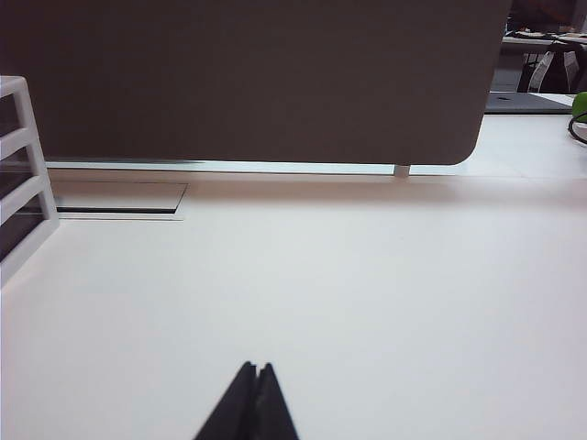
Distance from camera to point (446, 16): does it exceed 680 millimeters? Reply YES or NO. NO
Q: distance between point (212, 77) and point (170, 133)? 99 millimeters
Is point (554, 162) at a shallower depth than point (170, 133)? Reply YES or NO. NO
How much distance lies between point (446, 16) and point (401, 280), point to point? 333 millimeters
